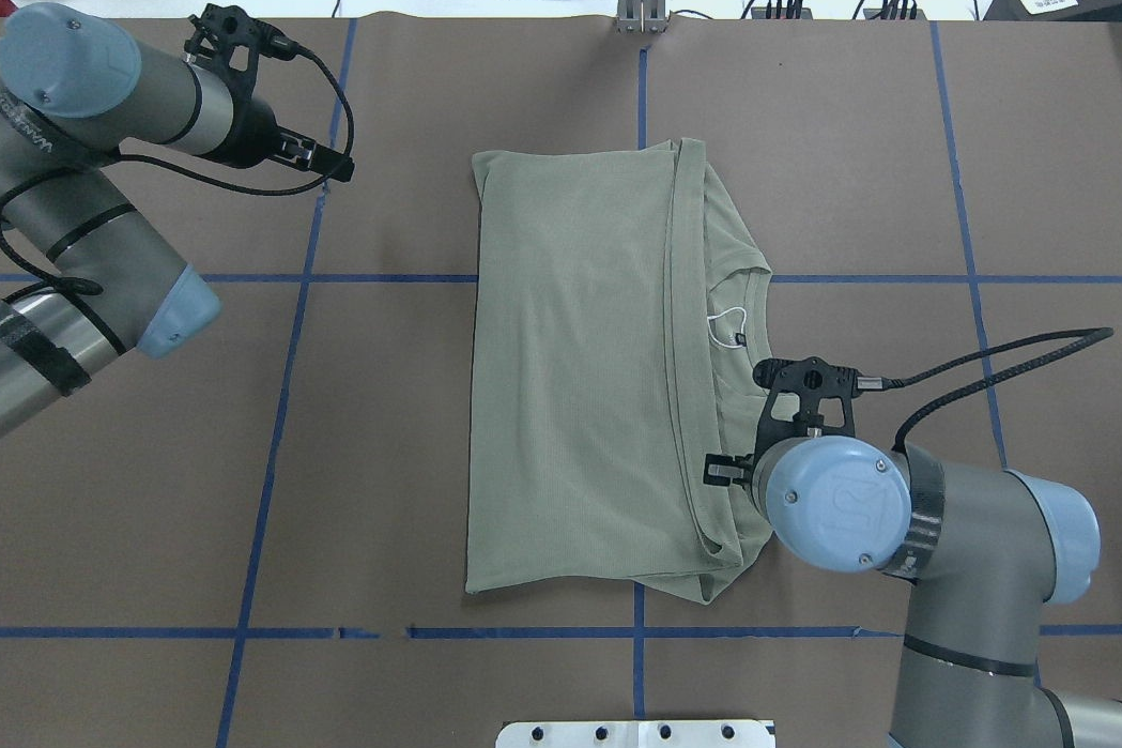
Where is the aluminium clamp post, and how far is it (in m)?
(641, 6), 0.990 m
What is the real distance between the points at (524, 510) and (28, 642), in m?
0.506
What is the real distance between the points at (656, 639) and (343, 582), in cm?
32.6
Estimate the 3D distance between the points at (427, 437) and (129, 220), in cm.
34.2
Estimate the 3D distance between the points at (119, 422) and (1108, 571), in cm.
108.2
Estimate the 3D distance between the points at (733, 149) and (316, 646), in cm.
74.8
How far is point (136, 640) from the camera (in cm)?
74.6
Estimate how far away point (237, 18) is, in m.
0.662
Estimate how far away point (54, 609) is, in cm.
75.9
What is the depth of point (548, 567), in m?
0.756
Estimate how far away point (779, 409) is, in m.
0.825
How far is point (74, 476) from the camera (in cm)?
80.3
